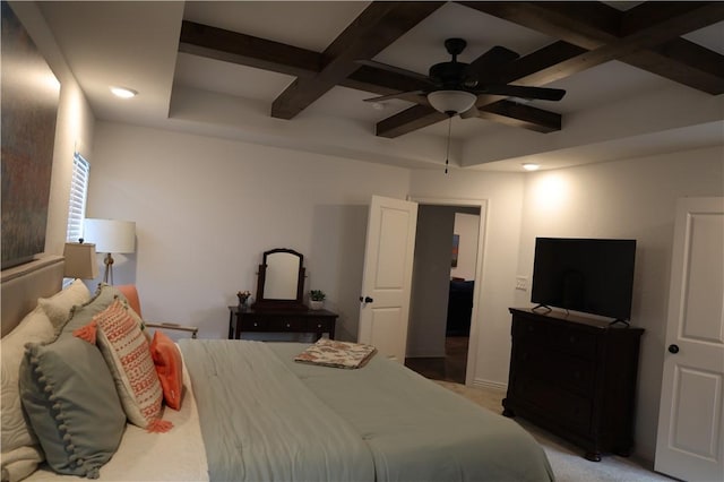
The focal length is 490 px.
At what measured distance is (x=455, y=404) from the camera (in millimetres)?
2348

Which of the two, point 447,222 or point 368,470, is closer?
point 368,470

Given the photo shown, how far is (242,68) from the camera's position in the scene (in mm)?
3457

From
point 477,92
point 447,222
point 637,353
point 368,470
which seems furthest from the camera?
point 447,222

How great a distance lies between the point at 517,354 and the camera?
4320 mm

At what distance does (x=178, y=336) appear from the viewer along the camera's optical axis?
15.0 feet

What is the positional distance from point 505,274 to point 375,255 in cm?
142

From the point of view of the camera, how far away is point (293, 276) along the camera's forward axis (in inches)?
195

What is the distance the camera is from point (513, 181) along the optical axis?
5.18m

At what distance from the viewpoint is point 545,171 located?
4.89 m

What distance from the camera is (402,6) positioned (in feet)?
6.88

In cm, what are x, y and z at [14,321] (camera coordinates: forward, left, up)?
(184, 131, -31)

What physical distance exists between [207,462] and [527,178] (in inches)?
174

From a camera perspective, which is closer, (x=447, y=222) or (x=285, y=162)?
(x=285, y=162)

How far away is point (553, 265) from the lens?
432 centimetres

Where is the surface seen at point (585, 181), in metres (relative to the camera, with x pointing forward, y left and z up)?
(4.44, -2.04, 0.54)

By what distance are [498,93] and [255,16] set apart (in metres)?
1.37

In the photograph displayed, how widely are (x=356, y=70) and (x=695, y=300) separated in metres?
2.77

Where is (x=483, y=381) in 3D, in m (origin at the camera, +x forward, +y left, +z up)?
(5.17, -1.29, -1.50)

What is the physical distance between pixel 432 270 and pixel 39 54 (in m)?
5.15

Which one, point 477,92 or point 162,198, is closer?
point 477,92

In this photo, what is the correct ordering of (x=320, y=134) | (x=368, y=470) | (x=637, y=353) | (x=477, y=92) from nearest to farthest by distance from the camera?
(x=368, y=470)
(x=477, y=92)
(x=637, y=353)
(x=320, y=134)

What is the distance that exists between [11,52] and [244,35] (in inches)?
56.0
